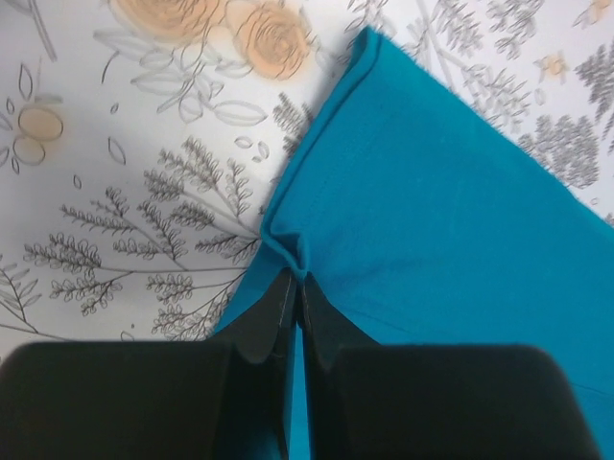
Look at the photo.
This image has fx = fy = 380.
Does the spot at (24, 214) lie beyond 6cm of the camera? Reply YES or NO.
YES
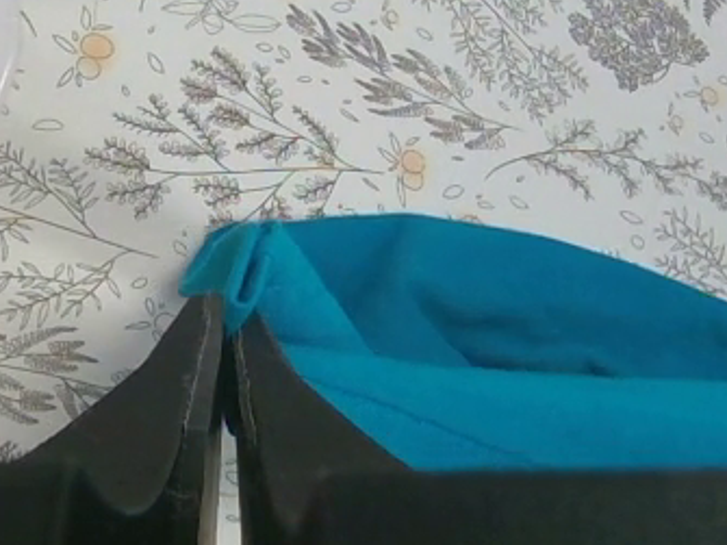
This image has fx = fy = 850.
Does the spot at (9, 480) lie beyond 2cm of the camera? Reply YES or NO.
YES
